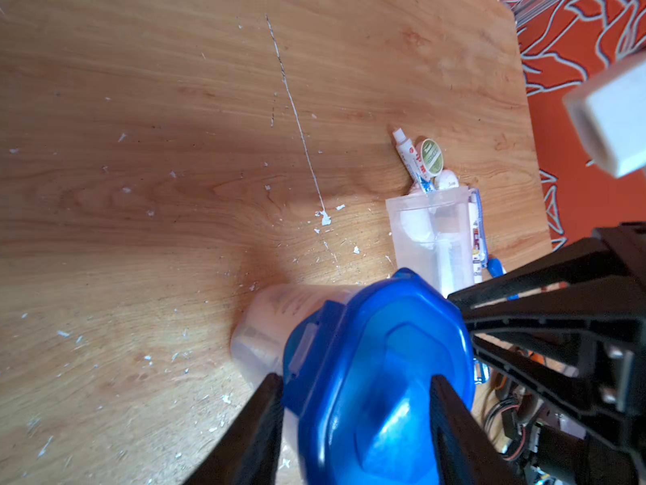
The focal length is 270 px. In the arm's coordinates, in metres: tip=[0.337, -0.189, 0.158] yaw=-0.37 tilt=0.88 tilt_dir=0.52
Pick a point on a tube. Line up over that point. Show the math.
Tube: at (408, 158)
Where the gripper would land: (362, 388)
Gap right in the image ≈ 0.159 m
Gap up in the image ≈ 0.168 m
Image right, in the arm's axes = (cos(yaw), sin(yaw)) = (cos(-0.37), sin(-0.37)) = (0.932, -0.362)
Image up, in the arm's axes = (-sin(yaw), cos(yaw)) = (0.362, 0.932)
Move = gap right × image right + gap up × image up = 0.159 × (0.932, -0.362) + 0.168 × (0.362, 0.932) = (0.209, 0.099) m
Target = tip + move = (0.337, -0.189) + (0.209, 0.099) = (0.546, -0.090) m
Length of the move = √(0.209² + 0.099²) = 0.231 m
Lined up before the move (within 0.02 m)? 0.231 ≥ 0.02, so no
